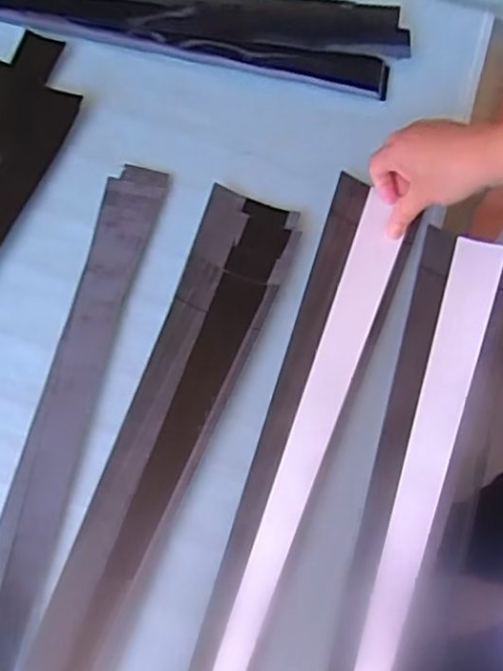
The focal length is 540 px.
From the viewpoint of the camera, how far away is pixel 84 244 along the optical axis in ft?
1.998

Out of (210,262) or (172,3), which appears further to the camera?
(172,3)

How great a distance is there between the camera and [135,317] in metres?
0.568

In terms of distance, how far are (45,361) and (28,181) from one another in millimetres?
202

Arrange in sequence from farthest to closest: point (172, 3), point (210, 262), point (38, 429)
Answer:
point (172, 3) > point (210, 262) > point (38, 429)

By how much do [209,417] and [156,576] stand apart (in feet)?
0.522

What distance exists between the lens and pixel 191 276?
573 mm

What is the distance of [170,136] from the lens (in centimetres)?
67.9

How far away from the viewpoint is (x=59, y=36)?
74.3 cm

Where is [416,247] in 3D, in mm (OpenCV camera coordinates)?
(168, -71, 611)

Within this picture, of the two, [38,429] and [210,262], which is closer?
[38,429]

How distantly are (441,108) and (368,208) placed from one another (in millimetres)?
180

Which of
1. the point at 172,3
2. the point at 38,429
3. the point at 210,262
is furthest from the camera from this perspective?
the point at 172,3

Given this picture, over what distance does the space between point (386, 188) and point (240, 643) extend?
1.576 feet

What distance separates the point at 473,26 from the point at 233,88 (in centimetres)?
29.9

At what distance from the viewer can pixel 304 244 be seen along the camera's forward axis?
1.995 feet

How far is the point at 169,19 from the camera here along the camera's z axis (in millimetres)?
723

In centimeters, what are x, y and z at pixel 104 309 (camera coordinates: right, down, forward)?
(-14.8, -1.1, 57.0)

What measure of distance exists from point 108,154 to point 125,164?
2.2 cm

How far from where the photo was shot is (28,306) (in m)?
0.573

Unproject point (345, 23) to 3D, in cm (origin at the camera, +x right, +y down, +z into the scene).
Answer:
(10.4, -31.4, 74.6)

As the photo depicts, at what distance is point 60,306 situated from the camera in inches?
22.56
